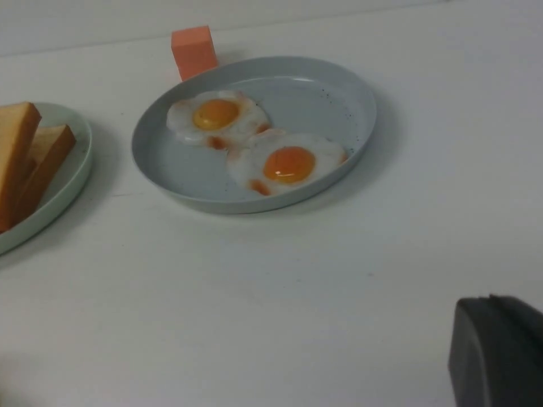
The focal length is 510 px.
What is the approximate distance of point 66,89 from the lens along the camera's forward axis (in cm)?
51.3

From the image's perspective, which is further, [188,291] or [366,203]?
[366,203]

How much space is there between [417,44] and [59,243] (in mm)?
345

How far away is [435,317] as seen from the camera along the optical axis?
0.850 ft

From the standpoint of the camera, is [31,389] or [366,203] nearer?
[31,389]

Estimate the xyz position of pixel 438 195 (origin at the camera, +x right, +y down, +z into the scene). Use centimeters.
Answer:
(10.6, -0.5, 32.3)

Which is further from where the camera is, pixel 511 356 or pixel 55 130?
pixel 55 130

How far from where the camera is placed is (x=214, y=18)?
54.9cm

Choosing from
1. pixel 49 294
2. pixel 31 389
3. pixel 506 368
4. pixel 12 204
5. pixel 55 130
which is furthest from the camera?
pixel 55 130

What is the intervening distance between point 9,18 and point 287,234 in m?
0.434

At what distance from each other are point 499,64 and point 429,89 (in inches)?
2.51

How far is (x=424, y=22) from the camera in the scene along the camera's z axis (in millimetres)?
496

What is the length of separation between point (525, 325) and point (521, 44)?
411 mm

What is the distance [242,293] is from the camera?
0.963 feet

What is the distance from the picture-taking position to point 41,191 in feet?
1.272

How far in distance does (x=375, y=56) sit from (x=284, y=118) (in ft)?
0.393

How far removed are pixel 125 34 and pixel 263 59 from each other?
0.197 metres

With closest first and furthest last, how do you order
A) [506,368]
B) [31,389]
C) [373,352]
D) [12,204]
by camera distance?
[506,368] → [373,352] → [31,389] → [12,204]

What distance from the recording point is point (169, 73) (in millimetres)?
503

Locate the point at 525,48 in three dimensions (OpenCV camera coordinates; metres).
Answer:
(0.214, -0.130, 0.431)

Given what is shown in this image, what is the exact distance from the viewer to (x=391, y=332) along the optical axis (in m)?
0.258

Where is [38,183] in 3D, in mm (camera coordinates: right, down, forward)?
(-172, -15, 386)

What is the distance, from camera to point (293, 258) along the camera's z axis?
1.003ft
